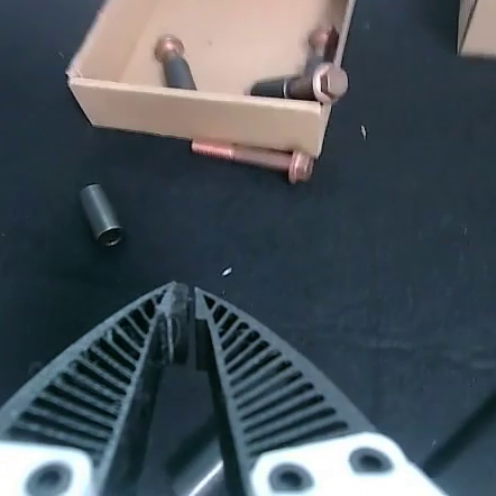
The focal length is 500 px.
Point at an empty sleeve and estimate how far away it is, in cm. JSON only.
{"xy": [103, 213], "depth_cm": 27.6}
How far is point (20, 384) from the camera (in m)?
0.248
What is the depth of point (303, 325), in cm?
24.5
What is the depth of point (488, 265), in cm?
24.9
